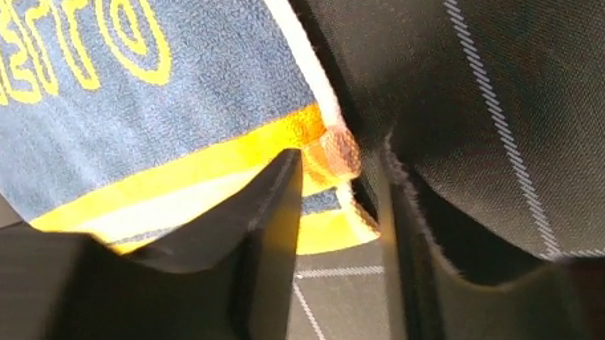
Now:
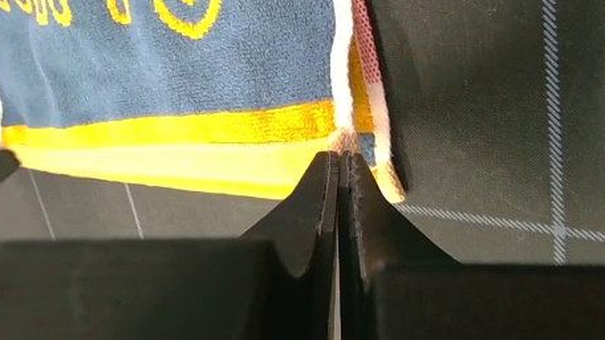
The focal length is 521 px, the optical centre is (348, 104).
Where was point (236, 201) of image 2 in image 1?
hidden
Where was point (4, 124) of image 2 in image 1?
hidden
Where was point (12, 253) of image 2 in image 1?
on the gripper
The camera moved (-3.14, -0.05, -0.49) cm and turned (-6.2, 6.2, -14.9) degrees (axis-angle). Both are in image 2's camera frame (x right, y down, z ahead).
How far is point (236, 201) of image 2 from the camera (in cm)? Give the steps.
Match in image 1: hidden, so can't triangulate
Depth by eye ≈ 22.4 cm
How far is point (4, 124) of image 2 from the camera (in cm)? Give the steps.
Match in image 1: hidden, so can't triangulate
Depth by eye ≈ 28.6 cm
